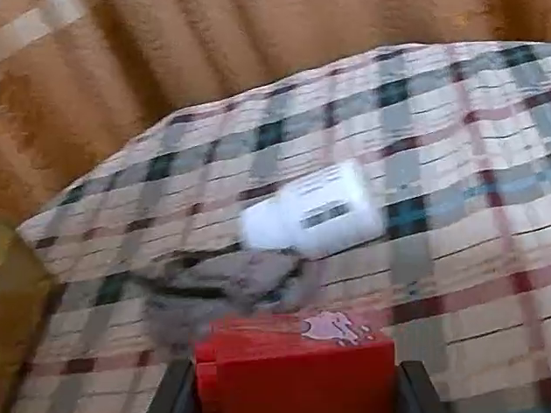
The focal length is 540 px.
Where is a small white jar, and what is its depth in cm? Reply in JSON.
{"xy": [322, 214], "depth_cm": 21.3}
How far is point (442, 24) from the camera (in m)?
0.364
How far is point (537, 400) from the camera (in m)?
0.148
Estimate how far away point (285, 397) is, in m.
0.111
